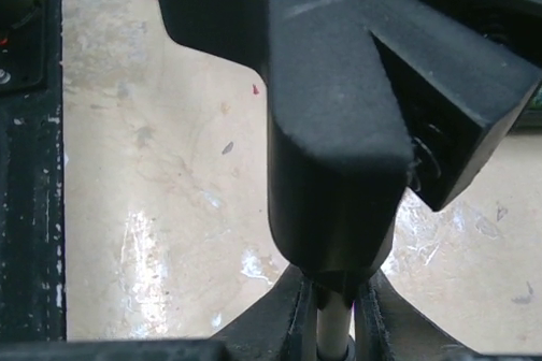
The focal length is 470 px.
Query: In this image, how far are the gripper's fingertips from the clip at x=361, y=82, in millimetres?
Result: 92 mm.
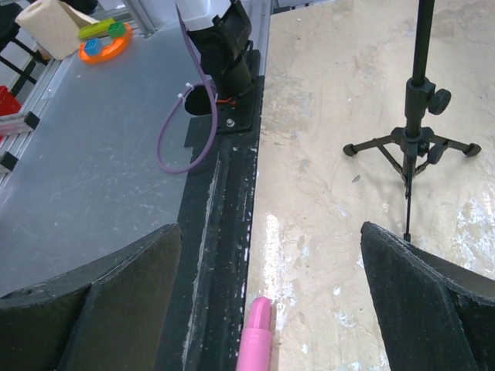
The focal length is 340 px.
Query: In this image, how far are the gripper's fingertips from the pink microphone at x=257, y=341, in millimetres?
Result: 235 mm.
